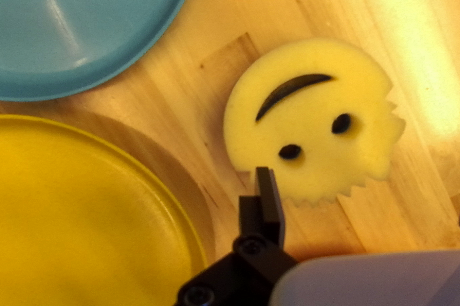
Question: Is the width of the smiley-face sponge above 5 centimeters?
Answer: yes

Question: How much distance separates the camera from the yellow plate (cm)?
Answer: 27.1 centimeters

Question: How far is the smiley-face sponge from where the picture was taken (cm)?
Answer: 20.3 centimeters

